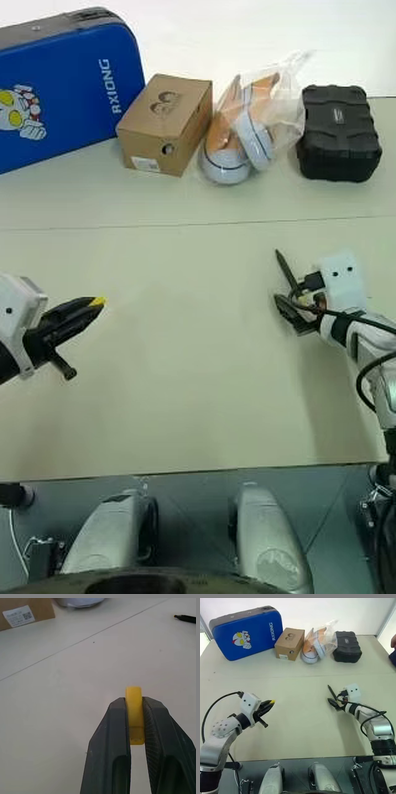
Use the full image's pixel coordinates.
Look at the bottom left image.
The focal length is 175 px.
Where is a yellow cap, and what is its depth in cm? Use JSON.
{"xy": [133, 693], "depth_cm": 9.5}
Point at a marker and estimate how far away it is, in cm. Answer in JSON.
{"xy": [194, 620], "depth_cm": 30.4}
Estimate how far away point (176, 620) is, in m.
0.32
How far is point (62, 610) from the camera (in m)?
0.39
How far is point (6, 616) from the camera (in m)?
0.33
